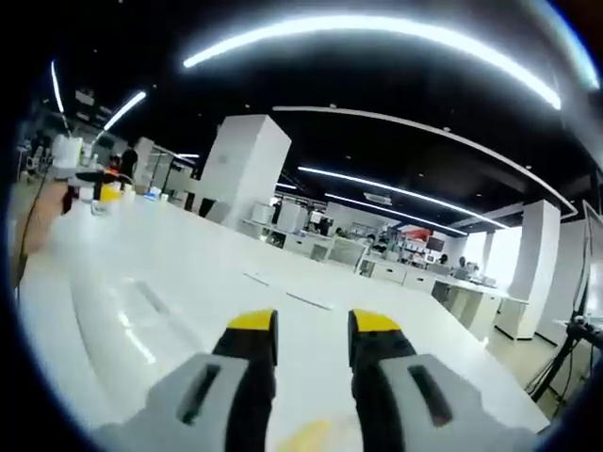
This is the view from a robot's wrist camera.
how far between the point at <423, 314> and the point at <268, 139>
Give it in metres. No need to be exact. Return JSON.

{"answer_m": 3.64}

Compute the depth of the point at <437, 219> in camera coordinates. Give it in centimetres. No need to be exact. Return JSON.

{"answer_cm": 454}

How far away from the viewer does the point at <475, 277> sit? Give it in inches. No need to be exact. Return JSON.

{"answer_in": 138}

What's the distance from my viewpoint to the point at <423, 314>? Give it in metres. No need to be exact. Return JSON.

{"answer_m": 0.53}

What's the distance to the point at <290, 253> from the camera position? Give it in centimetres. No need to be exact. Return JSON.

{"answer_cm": 105}

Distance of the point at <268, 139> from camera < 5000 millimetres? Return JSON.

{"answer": true}

